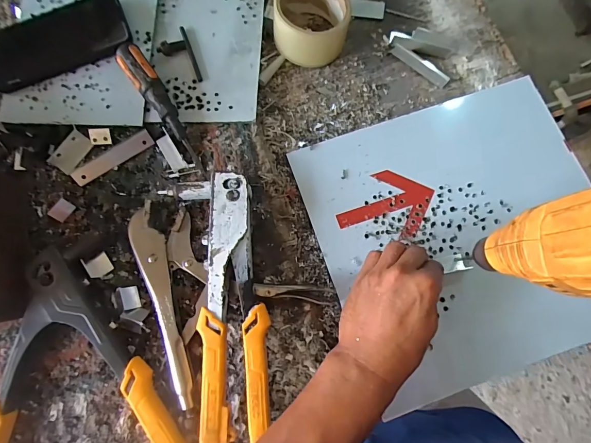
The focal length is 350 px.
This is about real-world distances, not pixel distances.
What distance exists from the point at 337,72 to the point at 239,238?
24.5 cm

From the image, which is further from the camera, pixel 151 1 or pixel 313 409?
pixel 151 1

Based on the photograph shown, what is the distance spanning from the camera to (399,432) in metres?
0.452

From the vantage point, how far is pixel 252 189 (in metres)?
0.374

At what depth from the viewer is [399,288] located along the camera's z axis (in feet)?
0.929

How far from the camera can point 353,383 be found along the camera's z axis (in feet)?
0.866

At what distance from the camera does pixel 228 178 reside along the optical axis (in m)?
0.352

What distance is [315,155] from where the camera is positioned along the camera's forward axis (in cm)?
39.9

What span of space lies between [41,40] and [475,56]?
0.517 meters

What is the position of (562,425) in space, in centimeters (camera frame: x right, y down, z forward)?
(85.3, 65.2, 116.0)

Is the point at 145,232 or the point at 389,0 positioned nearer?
the point at 145,232

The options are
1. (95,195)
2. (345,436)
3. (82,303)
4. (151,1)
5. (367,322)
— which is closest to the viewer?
(345,436)

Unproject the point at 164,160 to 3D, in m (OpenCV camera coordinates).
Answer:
(-0.147, -0.068, 0.392)

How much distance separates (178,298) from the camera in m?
0.352

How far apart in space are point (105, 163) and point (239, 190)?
0.545 feet

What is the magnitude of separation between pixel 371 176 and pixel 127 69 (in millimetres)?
291

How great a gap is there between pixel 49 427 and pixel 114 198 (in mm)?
229

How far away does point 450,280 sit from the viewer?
14.39 inches

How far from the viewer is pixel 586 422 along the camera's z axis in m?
1.162

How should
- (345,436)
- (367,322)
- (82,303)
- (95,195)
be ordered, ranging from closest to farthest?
(345,436)
(367,322)
(82,303)
(95,195)

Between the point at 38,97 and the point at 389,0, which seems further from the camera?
the point at 389,0

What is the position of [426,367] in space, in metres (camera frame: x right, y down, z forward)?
(0.127, 0.142, 0.347)

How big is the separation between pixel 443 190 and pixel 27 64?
0.494 m
